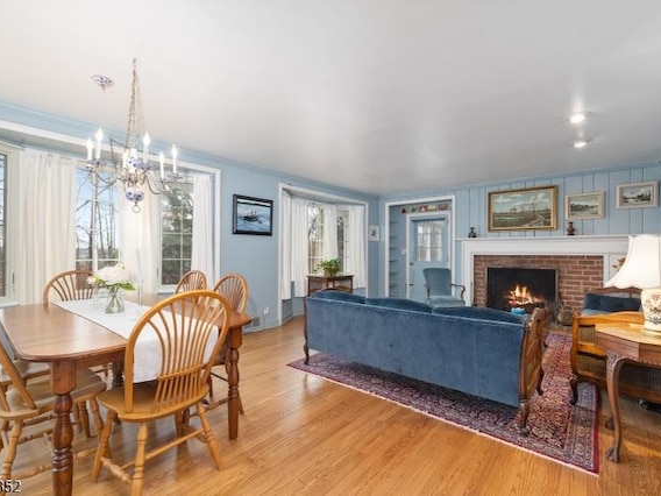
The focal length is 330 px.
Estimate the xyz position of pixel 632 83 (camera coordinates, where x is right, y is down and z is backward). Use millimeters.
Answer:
(2055, -1119, -2258)

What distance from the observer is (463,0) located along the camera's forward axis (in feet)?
5.04

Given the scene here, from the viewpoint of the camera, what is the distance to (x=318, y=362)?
3.32m

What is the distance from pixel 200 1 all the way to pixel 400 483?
251 centimetres

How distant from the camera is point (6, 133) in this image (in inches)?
111

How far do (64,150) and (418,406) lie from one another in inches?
158

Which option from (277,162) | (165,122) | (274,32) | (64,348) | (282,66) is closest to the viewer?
(64,348)

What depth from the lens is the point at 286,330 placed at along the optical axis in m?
4.71

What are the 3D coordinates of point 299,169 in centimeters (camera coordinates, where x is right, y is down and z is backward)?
(-44, -112, -474)

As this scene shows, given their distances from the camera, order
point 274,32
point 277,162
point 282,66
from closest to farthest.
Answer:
point 274,32, point 282,66, point 277,162

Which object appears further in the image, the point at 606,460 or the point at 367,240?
the point at 367,240

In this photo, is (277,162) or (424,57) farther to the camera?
(277,162)

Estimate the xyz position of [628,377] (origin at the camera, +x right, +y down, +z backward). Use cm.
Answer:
(192, 84, -214)

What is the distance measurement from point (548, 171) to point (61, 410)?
5703 mm

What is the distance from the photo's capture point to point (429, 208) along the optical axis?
6596 millimetres

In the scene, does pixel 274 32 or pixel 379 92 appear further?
pixel 379 92

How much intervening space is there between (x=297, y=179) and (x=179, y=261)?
2153mm

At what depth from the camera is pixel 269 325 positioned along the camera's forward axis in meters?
4.80

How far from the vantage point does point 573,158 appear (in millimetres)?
4119

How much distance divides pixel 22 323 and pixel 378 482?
6.88 feet

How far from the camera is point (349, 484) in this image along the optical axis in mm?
1639

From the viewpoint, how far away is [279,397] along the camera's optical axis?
2.56m

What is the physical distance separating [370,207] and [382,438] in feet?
17.0
